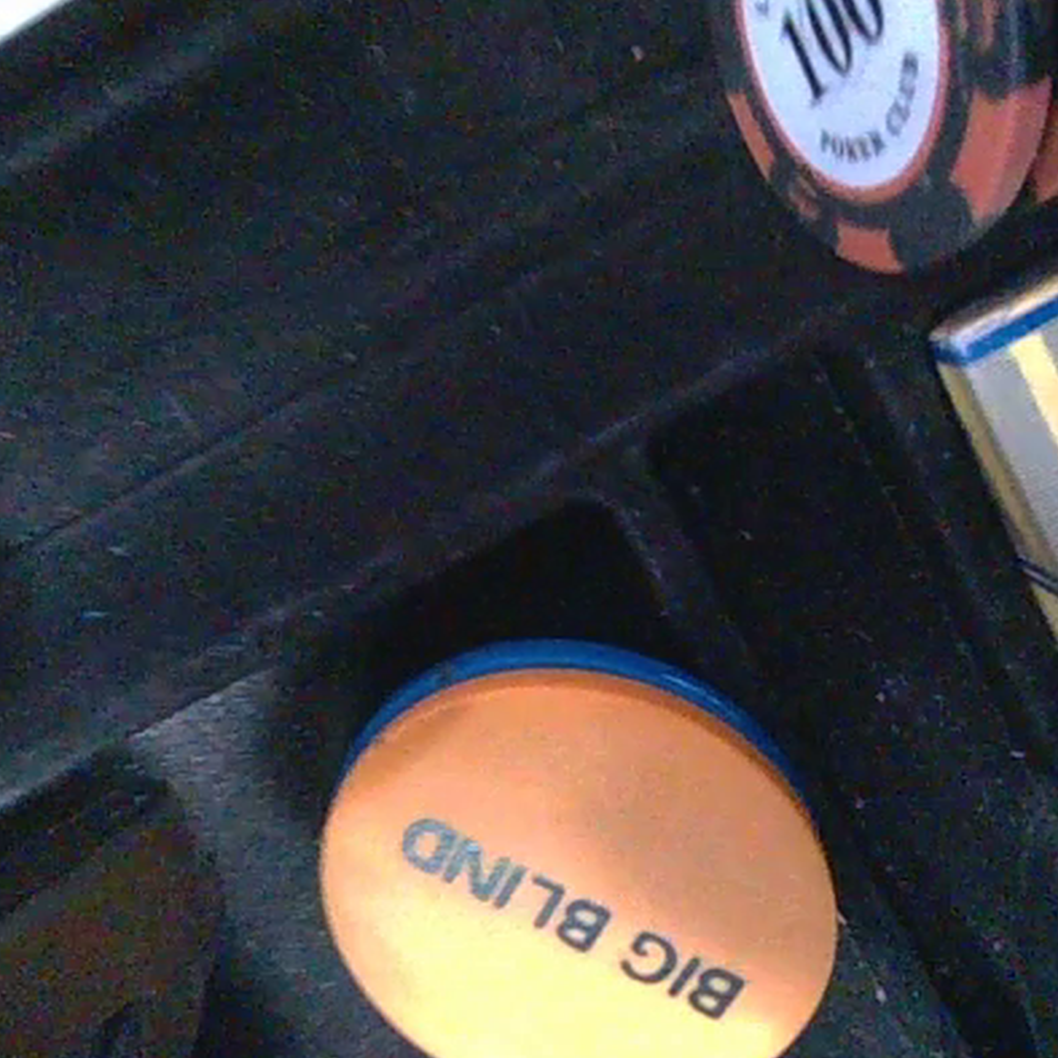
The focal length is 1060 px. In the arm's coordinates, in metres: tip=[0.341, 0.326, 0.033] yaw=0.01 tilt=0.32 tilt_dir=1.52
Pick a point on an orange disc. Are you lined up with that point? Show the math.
Orange disc: pixel (581, 892)
Spot straight below the gripper: (609, 828)
Offset right in the image ≈ -0.002 m
Offset up in the image ≈ -0.006 m
Image right, in the arm's axes = (cos(yaw), sin(yaw)) = (cos(0.01), sin(0.01)) = (1.000, 0.010)
Image up, in the arm's axes = (-sin(yaw), cos(yaw)) = (-0.010, 1.000)
Move = offset right * image right + offset up * image up = -0.002 * (1.000, 0.010) + (-0.006) * (-0.010, 1.000) = (-0.002, -0.006) m
Target = tip + move = (0.341, 0.326) + (-0.002, -0.006) = (0.339, 0.320) m
Length of the move = sqrt((-0.002)^2 + (-0.006)^2) = 0.006 m
Lined up (within 0.02 m)? 0.006 < 0.02, so yes
